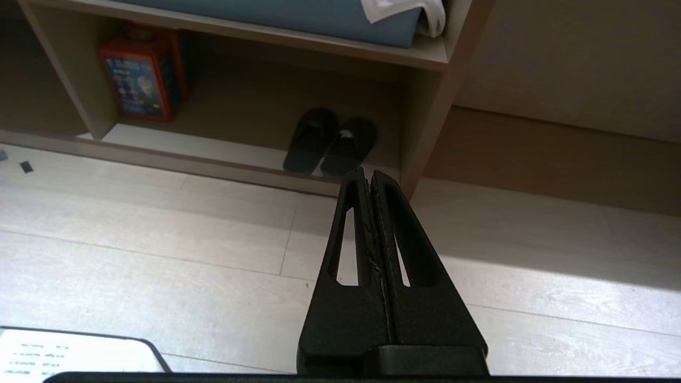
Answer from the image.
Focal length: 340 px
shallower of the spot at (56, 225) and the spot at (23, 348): spot at (23, 348)
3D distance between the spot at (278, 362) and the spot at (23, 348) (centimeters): 40
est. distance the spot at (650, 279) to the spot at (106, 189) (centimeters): 147
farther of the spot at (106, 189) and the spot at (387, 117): spot at (387, 117)
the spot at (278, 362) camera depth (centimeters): 67
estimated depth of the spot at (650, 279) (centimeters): 92
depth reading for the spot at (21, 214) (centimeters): 80
